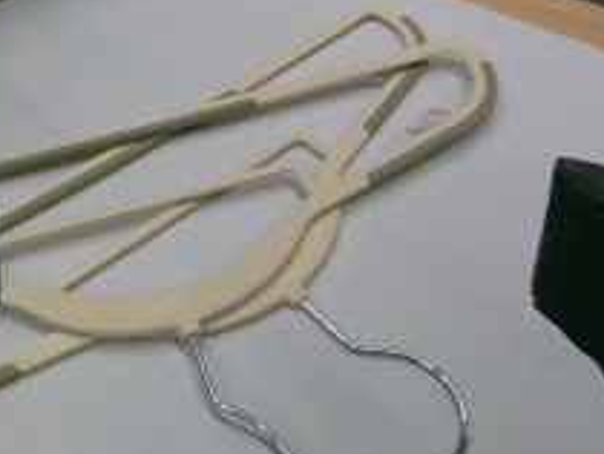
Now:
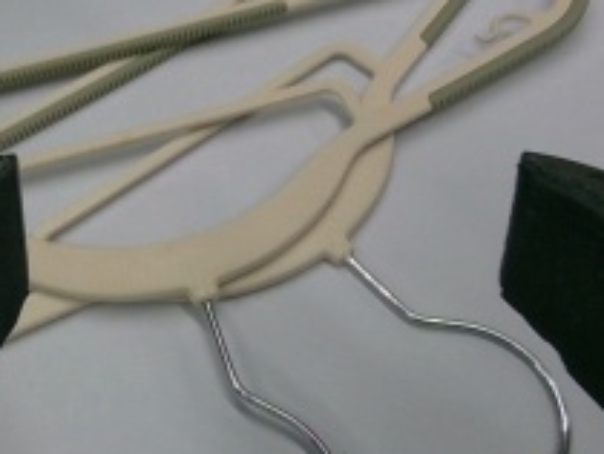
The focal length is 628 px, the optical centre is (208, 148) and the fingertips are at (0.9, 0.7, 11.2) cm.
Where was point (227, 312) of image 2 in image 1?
[209, 345]
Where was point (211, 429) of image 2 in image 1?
[192, 435]
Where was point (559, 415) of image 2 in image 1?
[461, 417]
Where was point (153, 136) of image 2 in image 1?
[148, 208]
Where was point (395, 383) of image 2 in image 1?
[338, 397]
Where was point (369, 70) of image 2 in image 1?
[322, 154]
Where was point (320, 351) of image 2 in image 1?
[281, 374]
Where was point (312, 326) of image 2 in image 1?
[275, 354]
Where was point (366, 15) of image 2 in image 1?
[321, 110]
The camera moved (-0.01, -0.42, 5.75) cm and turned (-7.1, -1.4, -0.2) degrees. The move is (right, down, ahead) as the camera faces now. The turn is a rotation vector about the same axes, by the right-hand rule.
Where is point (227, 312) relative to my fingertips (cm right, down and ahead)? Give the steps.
In image 1: (209, 345)
Lens distortion: small
With the camera's turn undone = (209, 345) rotated by (7.1, 1.4, 0.2) degrees = (224, 262)
Shift in y = 262 − 312 = -50 px
Pixels from centre = 262 − 148 = 114 px
Depth = (focal length × move down − pixels from centre × move ahead) ÷ shift = (628 × (-0.42) − 114 × 5.75) ÷ (-50) = (-263.76 − 655.5) ÷ (-50) = -919.26 ÷ (-50) = 18.4 cm
Right of the camera = (x − centre x) × depth ÷ focal length = (227 − 208) × 18.4 ÷ 628 = 0.6 cm
Down from the camera = (y − centre y) × depth ÷ focal length = (312 − 148) × 18.4 ÷ 628 = 4.8 cm
From the fingertips = (right, down, depth) − fingertips = (0.6, 4.8, 18.4) − (0.9, 0.7, 11.2) = (-0.3, 4.1, 7.2) cm
Between the fingers? no
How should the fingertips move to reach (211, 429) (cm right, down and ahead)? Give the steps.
In image 1: (192, 435)
Lens distortion: small
With the camera's turn undone = (192, 435) rotated by (7.1, 1.4, 0.2) degrees = (207, 345)
Shift in y = 345 − 429 = -84 px
Pixels from centre = 345 − 148 = 197 px
Depth = (focal length × move down − pixels from centre × move ahead) ÷ shift = (628 × (-0.42) − 197 × 5.75) ÷ (-84) = (-263.76 − 1132.75) ÷ (-84) = -1396.51 ÷ (-84) = 16.6 cm
Right of the camera = (x − centre x) × depth ÷ focal length = (211 − 208) × 16.6 ÷ 628 = 0.1 cm
Down from the camera = (y − centre y) × depth ÷ focal length = (429 − 148) × 16.6 ÷ 628 = 7.4 cm
From the fingertips = (right, down, depth) − fingertips = (0.1, 7.4, 16.6) − (0.9, 0.7, 11.2) = (-0.8, 6.7, 5.4) cm
Between the fingers? no
